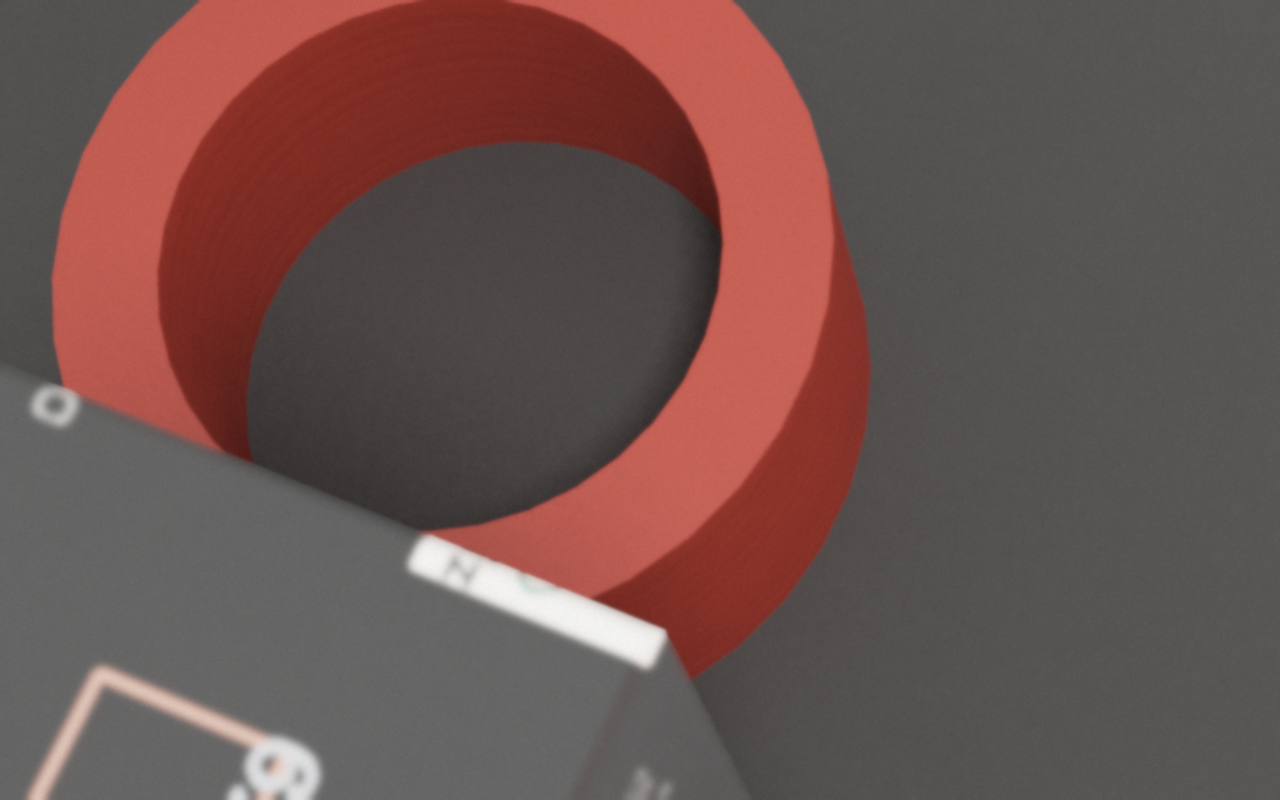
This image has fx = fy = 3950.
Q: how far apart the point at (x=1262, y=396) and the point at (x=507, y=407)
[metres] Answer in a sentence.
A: I'd say 0.106 m.
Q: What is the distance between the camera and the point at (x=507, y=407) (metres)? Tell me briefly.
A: Looks like 0.562 m.
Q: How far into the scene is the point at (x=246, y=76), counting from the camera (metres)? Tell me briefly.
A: Approximately 0.533 m.
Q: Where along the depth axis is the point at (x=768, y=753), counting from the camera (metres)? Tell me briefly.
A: Around 0.539 m.
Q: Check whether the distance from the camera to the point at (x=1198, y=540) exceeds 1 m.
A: no
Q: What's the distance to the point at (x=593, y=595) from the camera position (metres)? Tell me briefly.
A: Looks like 0.500 m.
